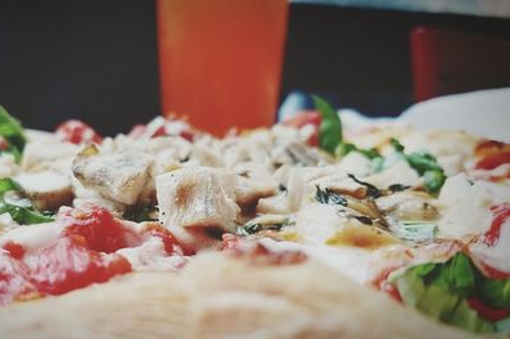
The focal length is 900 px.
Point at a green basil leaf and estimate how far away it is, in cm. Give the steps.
Location: (439, 302)
Endpoints: (396, 277), (491, 331)
Size in the image = sqrt((491 - 396)**2 + (331 - 277)**2) = 109 px
Actual size ~ 2.6 cm
Distance from the camera = focal length * actual size / size in the image = 900 * 2.6 / 109 = 21.5 cm
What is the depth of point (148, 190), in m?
0.280
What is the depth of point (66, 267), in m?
0.222
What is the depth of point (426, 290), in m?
0.214
